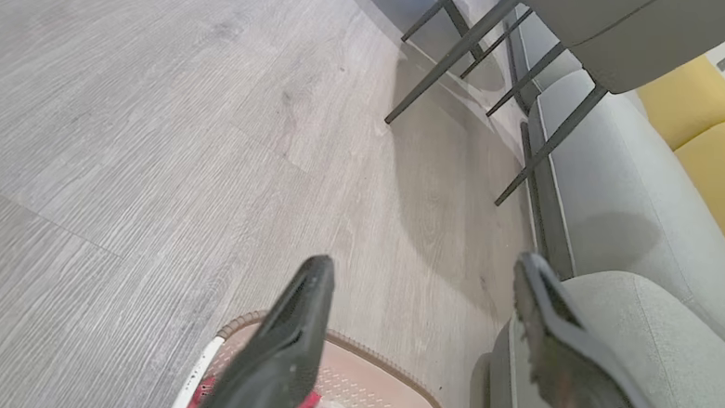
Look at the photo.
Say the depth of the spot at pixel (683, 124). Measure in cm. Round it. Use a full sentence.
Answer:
Looking through the camera, the spot at pixel (683, 124) is about 176 cm away.
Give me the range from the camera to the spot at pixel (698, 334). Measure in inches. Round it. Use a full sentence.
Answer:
The spot at pixel (698, 334) appears at a camera distance of 24 in.
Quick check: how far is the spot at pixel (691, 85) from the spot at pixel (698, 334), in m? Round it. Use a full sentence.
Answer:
Measured in 3D, the distance from the spot at pixel (691, 85) to the spot at pixel (698, 334) is 1.68 m.
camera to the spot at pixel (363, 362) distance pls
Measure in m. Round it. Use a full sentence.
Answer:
The spot at pixel (363, 362) appears at a camera distance of 0.51 m.
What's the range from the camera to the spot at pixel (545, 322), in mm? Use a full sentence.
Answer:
From where the picture was taken, the spot at pixel (545, 322) is about 84 mm away.
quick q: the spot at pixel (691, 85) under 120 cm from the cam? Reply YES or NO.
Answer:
NO
